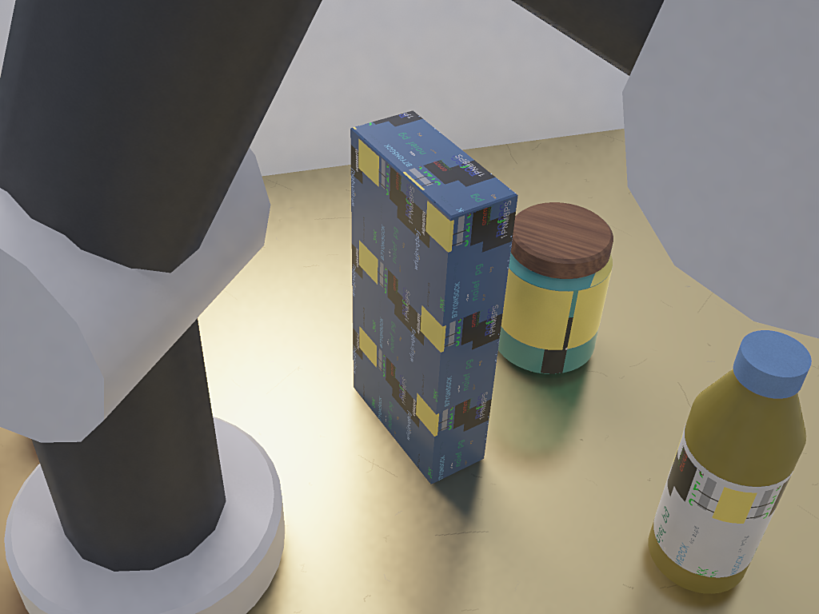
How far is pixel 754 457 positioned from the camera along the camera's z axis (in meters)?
0.415

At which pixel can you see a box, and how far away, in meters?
(427, 288), 0.451 meters

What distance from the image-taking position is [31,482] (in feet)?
1.574

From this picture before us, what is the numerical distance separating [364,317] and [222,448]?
10.7 cm

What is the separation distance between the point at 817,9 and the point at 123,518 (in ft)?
1.148

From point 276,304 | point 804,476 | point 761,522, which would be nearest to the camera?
point 761,522

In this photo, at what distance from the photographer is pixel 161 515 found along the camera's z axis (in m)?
0.423

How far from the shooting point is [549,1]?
0.212 metres

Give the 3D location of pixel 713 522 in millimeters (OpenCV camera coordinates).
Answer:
(146, 104, 447)

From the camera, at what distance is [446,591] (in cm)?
47.9

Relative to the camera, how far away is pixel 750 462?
0.416 metres

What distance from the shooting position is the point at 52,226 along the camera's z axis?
0.989ft

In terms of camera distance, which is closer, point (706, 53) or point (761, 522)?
point (706, 53)

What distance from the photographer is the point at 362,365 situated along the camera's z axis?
22.05 inches

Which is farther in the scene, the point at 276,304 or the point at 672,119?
the point at 276,304

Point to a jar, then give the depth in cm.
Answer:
(555, 287), 54.9 cm

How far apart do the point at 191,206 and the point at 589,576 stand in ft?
0.992

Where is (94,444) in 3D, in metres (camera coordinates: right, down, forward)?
(-0.130, 0.056, 0.383)

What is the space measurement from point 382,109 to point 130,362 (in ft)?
1.566
